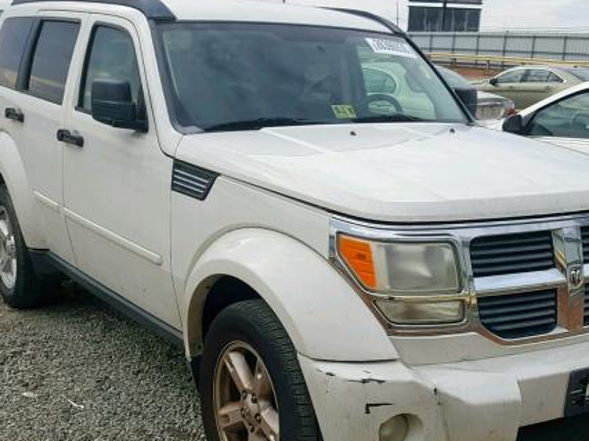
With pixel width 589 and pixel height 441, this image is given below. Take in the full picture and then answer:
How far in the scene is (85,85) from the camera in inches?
185

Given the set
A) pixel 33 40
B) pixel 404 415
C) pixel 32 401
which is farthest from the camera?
pixel 33 40

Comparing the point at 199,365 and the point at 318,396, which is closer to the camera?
the point at 318,396

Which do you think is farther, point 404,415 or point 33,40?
point 33,40

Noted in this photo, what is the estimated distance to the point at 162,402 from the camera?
4.30 meters

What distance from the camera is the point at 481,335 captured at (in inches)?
110

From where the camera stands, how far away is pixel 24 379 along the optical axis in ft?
15.1

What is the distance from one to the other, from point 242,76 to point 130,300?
1.20 metres

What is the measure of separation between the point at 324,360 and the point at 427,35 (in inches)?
1989

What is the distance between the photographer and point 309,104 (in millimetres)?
4104

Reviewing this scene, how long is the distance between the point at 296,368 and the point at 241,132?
1.28 metres

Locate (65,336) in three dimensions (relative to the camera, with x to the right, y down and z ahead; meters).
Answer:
(-1.37, 0.70, 5.28)

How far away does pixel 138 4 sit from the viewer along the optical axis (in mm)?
4275

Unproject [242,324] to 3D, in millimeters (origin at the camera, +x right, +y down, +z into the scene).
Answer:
(-182, 366, 3065)

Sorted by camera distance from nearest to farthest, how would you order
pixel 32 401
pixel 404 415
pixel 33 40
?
pixel 404 415
pixel 32 401
pixel 33 40

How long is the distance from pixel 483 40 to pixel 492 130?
44812mm

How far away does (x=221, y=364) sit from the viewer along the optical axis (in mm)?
3301

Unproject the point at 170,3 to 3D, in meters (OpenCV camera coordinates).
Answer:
(-0.60, -1.06, 4.34)

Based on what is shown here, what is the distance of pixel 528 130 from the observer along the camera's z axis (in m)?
6.86

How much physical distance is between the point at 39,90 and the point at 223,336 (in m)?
2.64

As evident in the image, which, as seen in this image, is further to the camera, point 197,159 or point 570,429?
point 197,159

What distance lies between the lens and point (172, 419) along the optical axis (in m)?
4.11

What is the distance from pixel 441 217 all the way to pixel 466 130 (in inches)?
60.2
